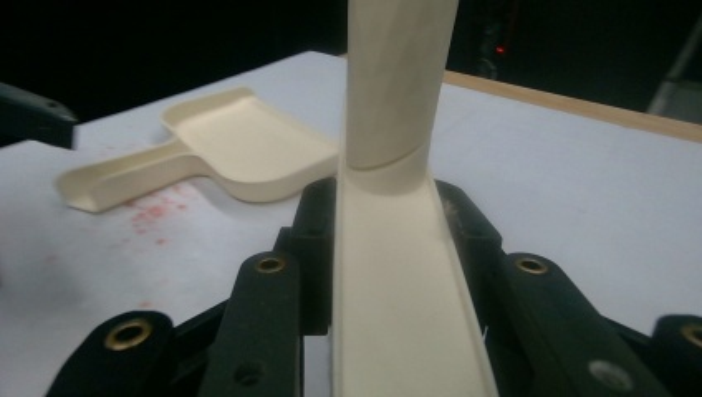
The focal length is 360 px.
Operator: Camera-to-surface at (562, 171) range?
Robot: 261 millimeters
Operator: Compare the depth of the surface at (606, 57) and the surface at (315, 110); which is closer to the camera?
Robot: the surface at (315, 110)
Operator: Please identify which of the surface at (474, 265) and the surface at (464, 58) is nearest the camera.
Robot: the surface at (474, 265)
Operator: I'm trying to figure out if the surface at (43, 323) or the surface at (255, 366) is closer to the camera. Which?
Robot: the surface at (255, 366)
